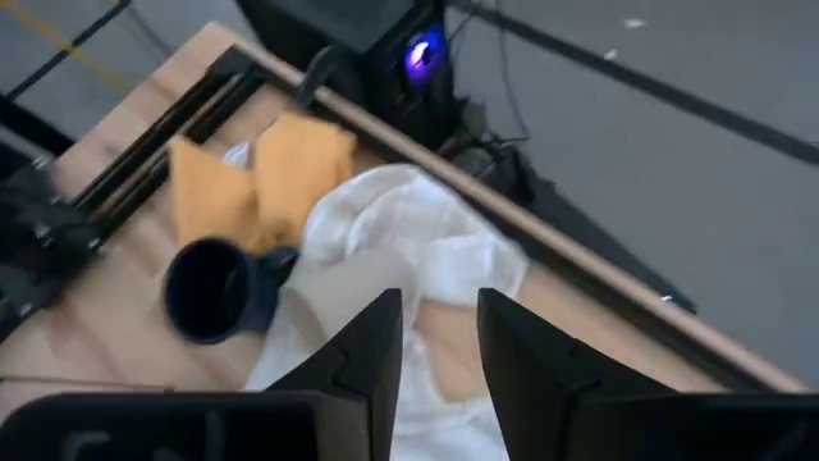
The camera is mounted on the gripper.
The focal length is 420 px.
Which side of the frame must the yellow cloth @ (261,179) be shifted toward so it is in line with the gripper?
Right.
Horizontal position check: is the yellow cloth @ (261,179) right or left of the white cloth @ (410,243) in the image?
Left.
Toward the navy mug @ (210,293): must the white cloth @ (410,243) shift left or right in the frame?
Left.
The yellow cloth @ (261,179) remains still. In the picture, must the navy mug @ (210,293) travel down or up to get to it?
Up.
